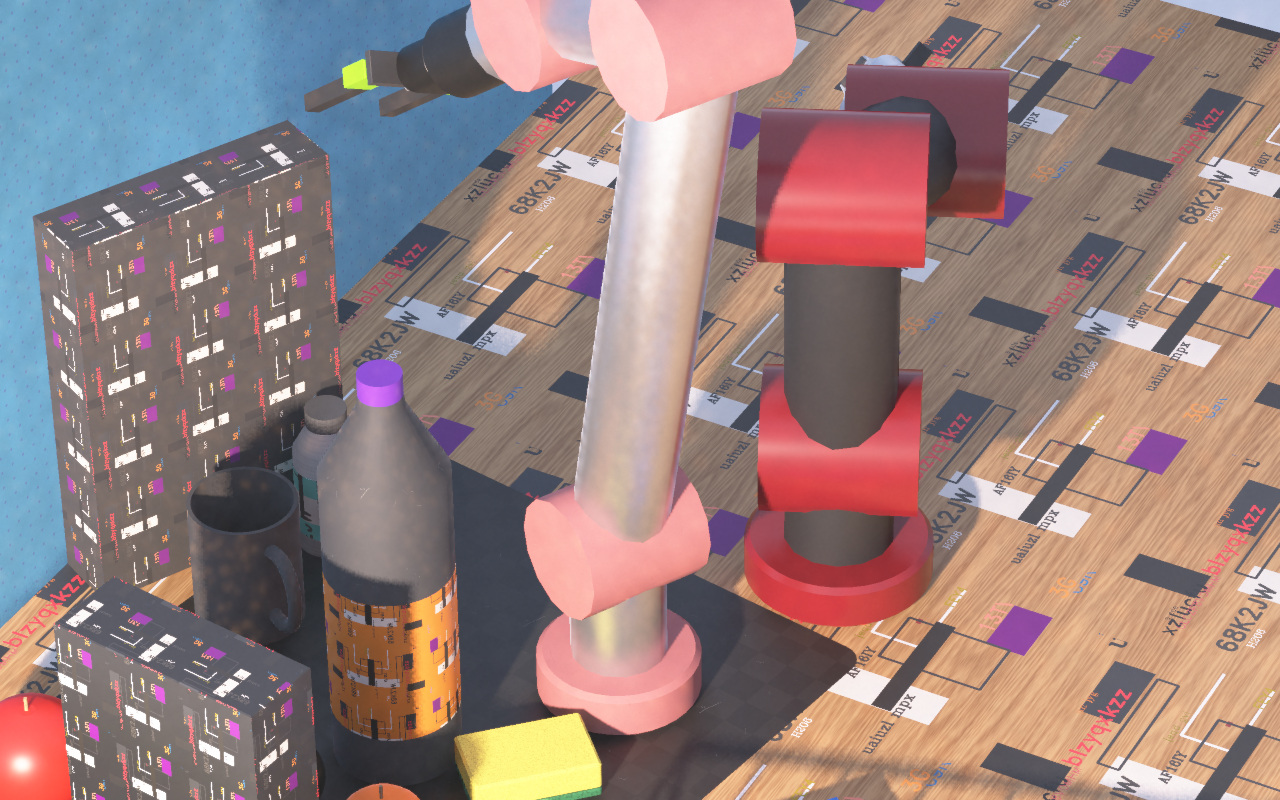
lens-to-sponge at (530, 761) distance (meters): 3.22
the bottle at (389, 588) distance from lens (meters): 3.14
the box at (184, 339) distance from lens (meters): 3.32
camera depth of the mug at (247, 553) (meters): 3.31
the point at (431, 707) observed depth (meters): 3.21
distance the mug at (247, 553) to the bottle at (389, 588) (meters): 0.20
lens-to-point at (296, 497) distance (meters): 3.34
